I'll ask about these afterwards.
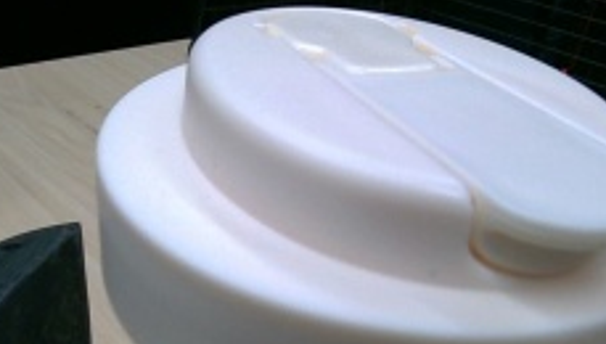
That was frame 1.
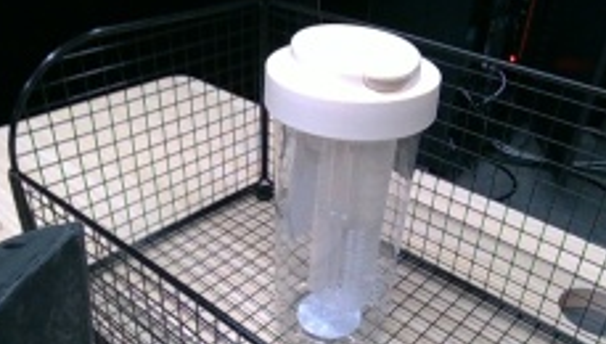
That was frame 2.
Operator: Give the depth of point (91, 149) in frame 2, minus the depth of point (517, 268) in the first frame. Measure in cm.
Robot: 50.4 cm
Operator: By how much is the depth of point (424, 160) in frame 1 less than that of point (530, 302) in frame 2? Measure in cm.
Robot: 33.1 cm
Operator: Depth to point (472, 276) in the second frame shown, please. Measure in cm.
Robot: Approx. 41.6 cm
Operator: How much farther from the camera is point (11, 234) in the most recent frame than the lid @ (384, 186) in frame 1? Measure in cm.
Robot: 38.5 cm
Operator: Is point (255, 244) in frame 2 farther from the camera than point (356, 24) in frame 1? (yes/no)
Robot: Yes
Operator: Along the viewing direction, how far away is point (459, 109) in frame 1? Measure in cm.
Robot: Approx. 7.7 cm
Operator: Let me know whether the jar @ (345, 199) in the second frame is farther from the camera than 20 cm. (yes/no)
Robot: Yes
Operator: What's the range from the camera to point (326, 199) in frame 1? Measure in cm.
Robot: Approx. 6.1 cm
